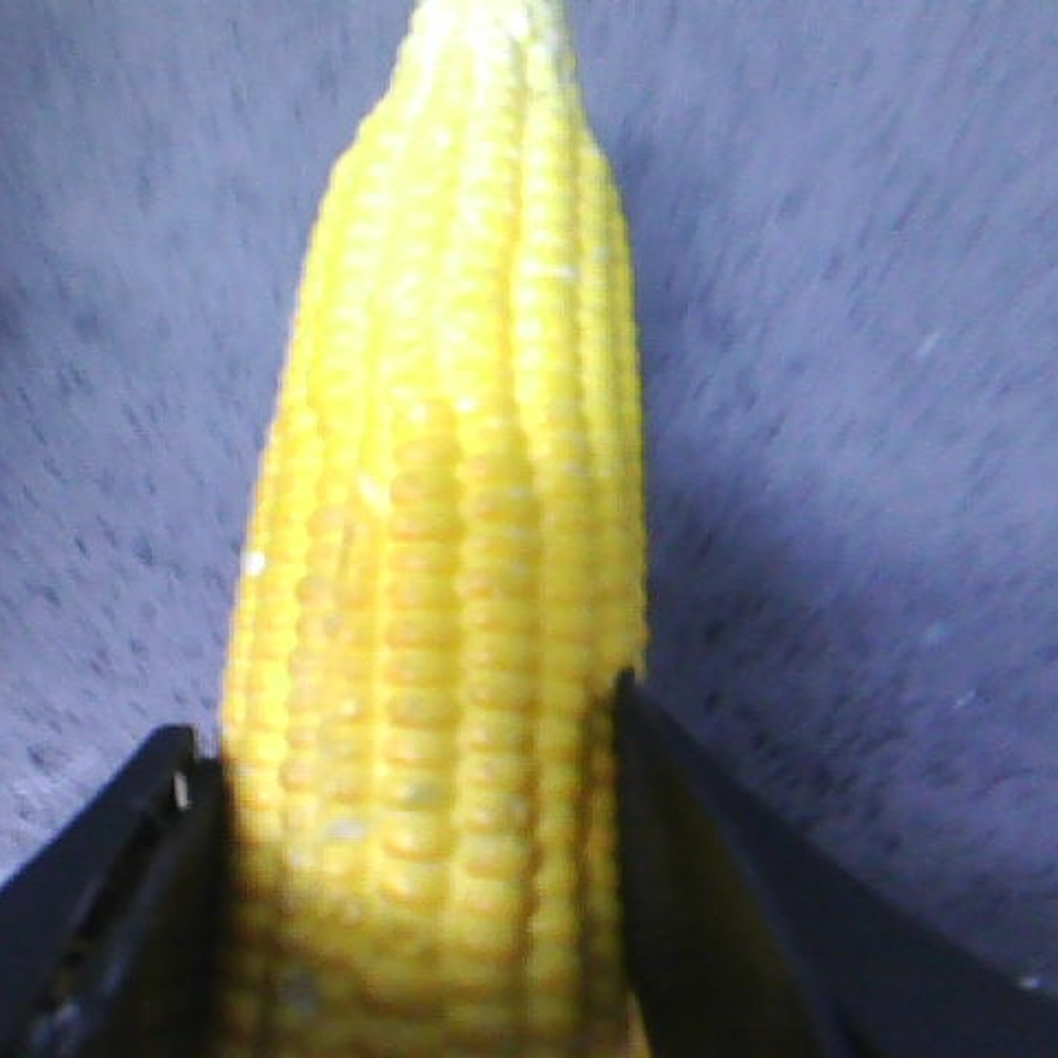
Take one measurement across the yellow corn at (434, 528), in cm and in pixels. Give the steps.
True span ≈ 4.2 cm
Opposite edges: (251, 525), (641, 533)
Span in pixels = √((641 − 251)² + (533 − 525)²) = 390 px
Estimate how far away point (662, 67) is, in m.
0.226
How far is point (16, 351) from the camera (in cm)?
21.8
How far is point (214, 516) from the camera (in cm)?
20.5
